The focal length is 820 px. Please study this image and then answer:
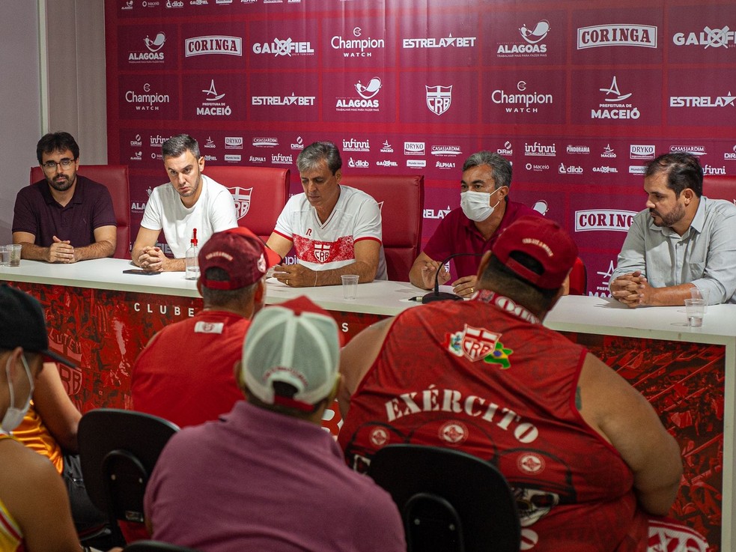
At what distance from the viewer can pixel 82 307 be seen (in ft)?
10.2

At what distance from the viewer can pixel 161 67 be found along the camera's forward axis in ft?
18.3

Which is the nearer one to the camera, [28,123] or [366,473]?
[366,473]

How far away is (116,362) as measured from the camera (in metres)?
3.08

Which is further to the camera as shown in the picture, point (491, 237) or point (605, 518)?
point (491, 237)

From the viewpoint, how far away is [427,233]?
5.01 m

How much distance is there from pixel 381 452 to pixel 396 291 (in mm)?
1614

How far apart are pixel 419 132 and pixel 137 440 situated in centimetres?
362

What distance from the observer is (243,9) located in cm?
530

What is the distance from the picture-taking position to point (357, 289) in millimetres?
3033

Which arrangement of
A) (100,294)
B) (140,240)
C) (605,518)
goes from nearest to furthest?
1. (605,518)
2. (100,294)
3. (140,240)

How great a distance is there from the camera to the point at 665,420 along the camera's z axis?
224 centimetres

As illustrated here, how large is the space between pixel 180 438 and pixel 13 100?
4.61 metres

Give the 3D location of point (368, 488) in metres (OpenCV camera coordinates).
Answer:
(0.00, 0.27, 1.06)

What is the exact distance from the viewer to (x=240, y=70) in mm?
5364

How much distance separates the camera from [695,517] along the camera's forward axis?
7.25 feet

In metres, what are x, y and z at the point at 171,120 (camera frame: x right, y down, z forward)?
(-1.33, -1.06, 5.58)

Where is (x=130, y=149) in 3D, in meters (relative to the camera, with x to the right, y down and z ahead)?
(-1.65, -0.88, 5.74)

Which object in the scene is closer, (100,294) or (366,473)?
(366,473)

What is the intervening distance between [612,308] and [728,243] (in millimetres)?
538

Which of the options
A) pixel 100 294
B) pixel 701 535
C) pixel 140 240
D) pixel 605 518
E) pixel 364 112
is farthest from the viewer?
pixel 364 112

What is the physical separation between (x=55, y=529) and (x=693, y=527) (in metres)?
1.67

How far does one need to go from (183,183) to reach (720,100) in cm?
271
